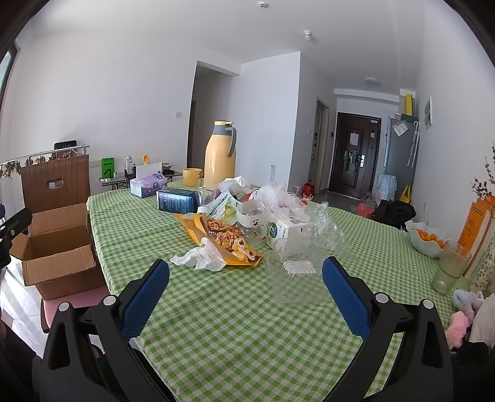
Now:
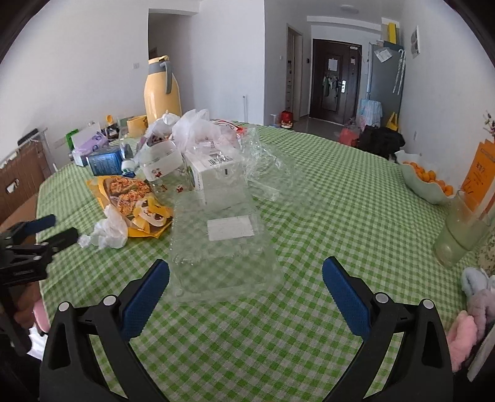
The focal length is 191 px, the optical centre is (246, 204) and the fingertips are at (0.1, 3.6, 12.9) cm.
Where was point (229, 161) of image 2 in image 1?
[304, 223]
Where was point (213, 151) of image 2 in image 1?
[290, 214]
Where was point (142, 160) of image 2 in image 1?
[233, 210]
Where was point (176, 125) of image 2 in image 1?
[260, 190]
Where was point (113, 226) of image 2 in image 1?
[212, 254]
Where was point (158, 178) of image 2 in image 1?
[254, 226]
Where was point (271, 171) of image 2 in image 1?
[332, 232]
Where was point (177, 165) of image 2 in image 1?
[268, 220]
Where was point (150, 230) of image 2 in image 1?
[249, 262]
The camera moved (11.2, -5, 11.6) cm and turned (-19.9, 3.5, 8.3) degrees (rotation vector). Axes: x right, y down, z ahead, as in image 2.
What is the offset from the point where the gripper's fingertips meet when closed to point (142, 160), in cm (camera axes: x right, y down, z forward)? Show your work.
In image 1: (233, 210)
Lens distortion: too large to triangulate
Depth by eye ≈ 24.8 cm
Right of the camera ≈ -15.4 cm
Down from the camera ≈ -6.5 cm
From the fingertips = (right, down, depth) - fingertips = (-15.4, -6.5, 24.8) - (0.1, 3.6, 12.9) = (-15.5, -10.1, 11.9) cm
Would the fingertips close on that exact spot? no
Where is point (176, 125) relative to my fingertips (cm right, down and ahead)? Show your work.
In image 1: (260, 190)
Lens distortion: too large to triangulate
Depth by eye ≈ 29.3 cm
Right of the camera ≈ -12.0 cm
Down from the camera ≈ -13.6 cm
From the fingertips = (right, down, depth) - fingertips = (-12.0, -13.6, 29.3) - (0.1, 3.6, 12.9) = (-12.1, -17.2, 16.4) cm
Would the fingertips close on that exact spot? no
